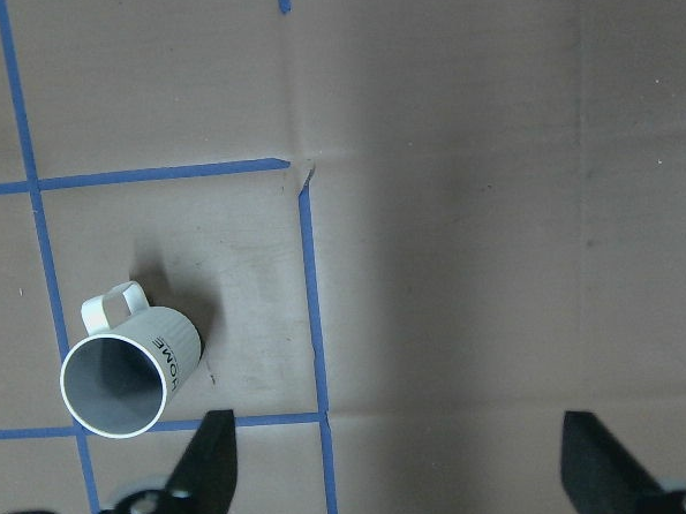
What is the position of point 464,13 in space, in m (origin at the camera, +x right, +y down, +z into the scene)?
(0.099, -0.199, 0.435)

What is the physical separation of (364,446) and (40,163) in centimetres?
39.3

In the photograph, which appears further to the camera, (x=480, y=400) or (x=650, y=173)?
(x=480, y=400)

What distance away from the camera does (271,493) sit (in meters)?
0.525

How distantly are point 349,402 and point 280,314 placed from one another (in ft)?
0.350

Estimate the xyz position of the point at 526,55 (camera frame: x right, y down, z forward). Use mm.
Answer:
(151, -166, 439)

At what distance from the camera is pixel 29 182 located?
47.7 cm

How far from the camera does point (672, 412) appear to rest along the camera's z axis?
0.491m

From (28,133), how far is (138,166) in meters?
0.101

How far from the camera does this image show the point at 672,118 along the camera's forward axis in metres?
0.443

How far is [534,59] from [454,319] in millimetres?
231

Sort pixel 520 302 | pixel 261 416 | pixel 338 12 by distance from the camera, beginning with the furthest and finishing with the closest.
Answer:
pixel 261 416 > pixel 520 302 > pixel 338 12

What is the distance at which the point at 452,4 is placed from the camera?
1.422 ft

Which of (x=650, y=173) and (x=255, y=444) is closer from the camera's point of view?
(x=650, y=173)

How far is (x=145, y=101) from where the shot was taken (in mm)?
459

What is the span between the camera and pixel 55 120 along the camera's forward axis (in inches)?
18.31

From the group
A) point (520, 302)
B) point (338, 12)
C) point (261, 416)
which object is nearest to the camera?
point (338, 12)

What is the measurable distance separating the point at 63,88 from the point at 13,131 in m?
0.062

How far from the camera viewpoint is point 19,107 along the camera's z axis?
464mm

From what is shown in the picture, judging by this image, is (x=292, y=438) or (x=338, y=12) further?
(x=292, y=438)

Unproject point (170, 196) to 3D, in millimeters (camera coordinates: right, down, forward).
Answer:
(-154, -54, 475)

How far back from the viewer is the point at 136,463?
20.73 inches

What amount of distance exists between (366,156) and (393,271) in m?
0.105
